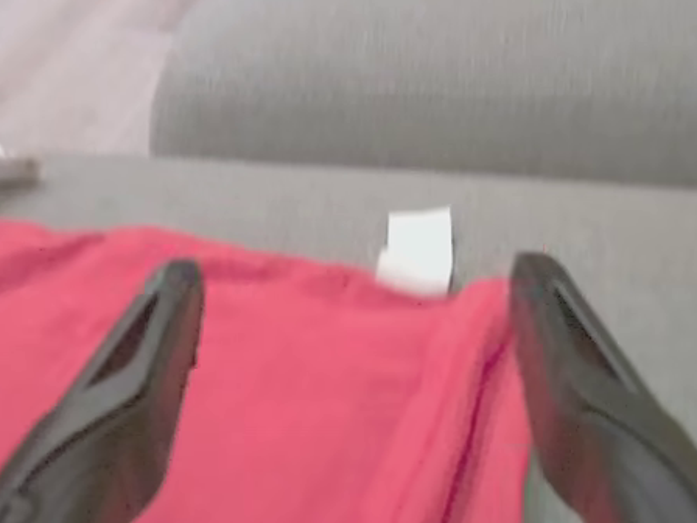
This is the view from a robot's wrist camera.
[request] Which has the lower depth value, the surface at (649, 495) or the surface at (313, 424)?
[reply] the surface at (649, 495)
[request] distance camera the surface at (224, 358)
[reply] roughly 0.251 metres
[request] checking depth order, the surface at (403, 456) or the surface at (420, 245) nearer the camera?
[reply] the surface at (403, 456)
